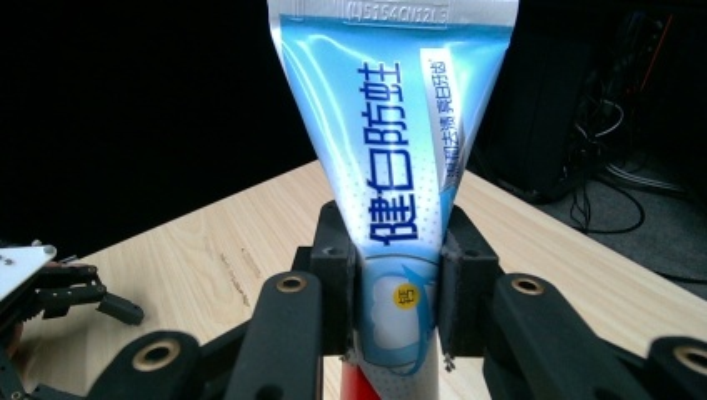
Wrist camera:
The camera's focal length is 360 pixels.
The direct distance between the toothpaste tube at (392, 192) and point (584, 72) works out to 55.2 inches.
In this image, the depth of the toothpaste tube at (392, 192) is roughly 3.3 inches.
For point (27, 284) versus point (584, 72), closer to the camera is point (27, 284).
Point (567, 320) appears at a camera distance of 2.4 inches.
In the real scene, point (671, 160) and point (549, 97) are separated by 25.9 inches, point to point.
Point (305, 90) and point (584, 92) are 58.1 inches apart.
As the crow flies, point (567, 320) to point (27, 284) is 14.2 inches.
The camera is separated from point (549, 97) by 50.6 inches.
